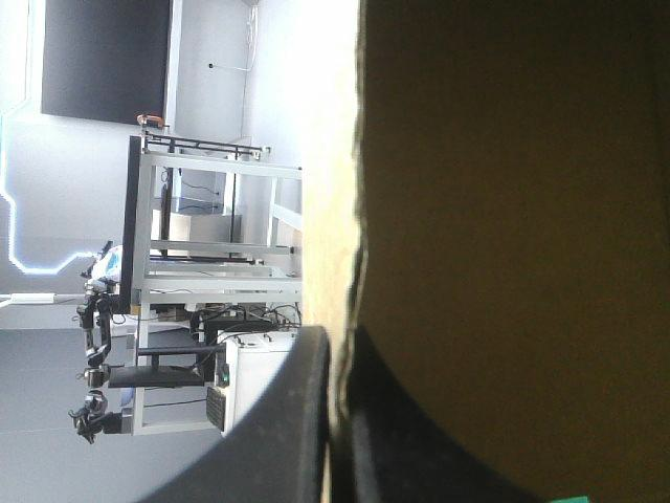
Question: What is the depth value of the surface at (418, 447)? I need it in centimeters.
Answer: 7.0 cm.

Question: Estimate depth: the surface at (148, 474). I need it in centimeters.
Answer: 322.5 cm.

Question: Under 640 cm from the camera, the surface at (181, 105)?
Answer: Yes.

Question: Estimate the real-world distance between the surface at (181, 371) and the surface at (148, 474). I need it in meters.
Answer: 1.084 m.

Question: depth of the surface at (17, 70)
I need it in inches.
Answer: 160.1 in.

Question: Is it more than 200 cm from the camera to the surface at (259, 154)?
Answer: Yes.

